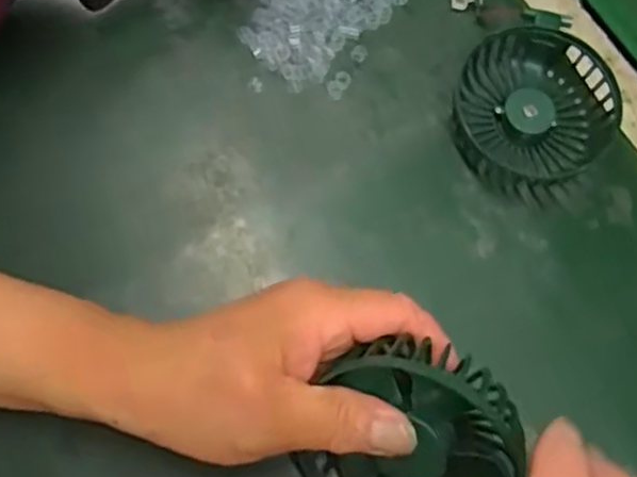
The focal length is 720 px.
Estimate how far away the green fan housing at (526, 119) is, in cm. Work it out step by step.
Edges: (592, 48), (469, 171)
Physical span ≈ 9.7 cm
Span in pixels = sqrt((592 - 469)^2 + (171 - 48)^2) = 174 px
Depth = focal length * physical span / span in pixels = 720 * 9.7 / 174 = 40.1 cm
